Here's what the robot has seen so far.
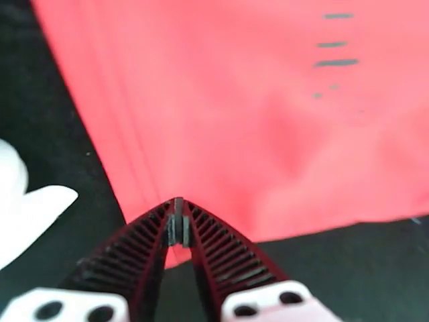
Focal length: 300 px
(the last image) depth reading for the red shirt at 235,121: 5.9 inches
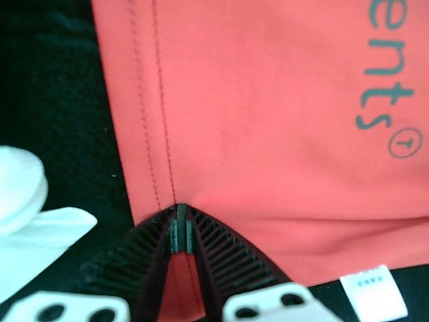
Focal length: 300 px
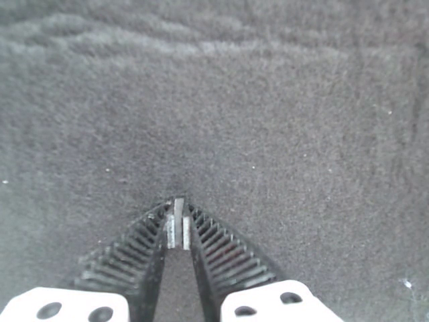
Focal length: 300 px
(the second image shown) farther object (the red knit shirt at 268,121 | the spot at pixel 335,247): the spot at pixel 335,247
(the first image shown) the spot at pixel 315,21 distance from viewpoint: 5.4 inches
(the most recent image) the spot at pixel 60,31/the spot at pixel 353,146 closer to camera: the spot at pixel 60,31
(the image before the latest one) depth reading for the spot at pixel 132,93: 4.6 inches
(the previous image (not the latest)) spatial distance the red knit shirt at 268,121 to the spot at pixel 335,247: 2.9 inches
